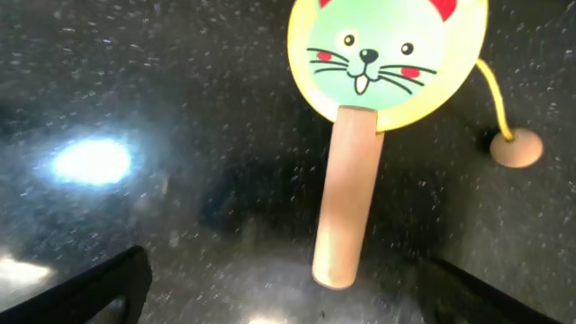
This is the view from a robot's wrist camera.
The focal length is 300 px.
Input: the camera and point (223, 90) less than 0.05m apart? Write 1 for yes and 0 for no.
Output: 0
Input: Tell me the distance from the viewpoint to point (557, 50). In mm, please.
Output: 83mm
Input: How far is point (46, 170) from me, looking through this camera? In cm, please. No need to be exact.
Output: 12cm
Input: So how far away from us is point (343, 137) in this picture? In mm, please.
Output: 80mm
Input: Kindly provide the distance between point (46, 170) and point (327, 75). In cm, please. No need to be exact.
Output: 12cm
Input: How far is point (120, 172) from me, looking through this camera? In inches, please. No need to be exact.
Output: 4in
